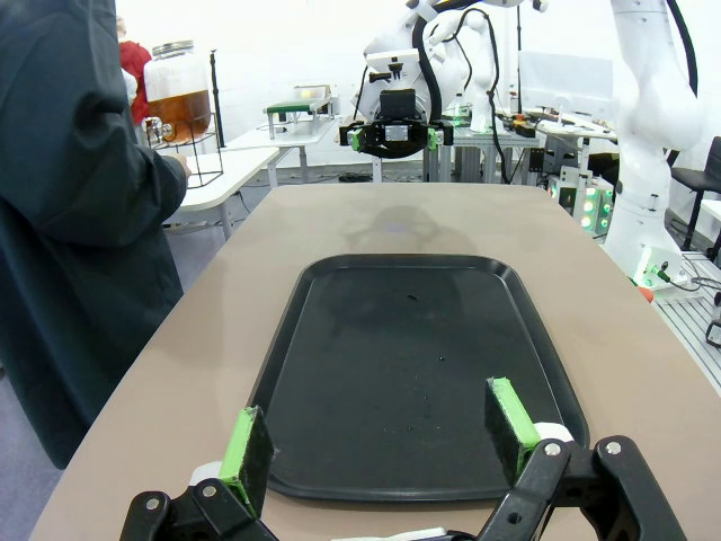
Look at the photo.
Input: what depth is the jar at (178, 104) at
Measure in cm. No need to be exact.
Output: Depth: 84 cm.
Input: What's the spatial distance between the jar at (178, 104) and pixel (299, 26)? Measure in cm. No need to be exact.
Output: My estimate is 268 cm.
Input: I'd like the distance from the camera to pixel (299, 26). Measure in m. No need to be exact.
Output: Pixel (299, 26) sits about 2.93 m away.
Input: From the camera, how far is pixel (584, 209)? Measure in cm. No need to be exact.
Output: That's 240 cm.
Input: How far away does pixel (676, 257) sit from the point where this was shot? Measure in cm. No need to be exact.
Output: Close to 66 cm.
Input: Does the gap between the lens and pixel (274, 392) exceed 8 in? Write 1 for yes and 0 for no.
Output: 1
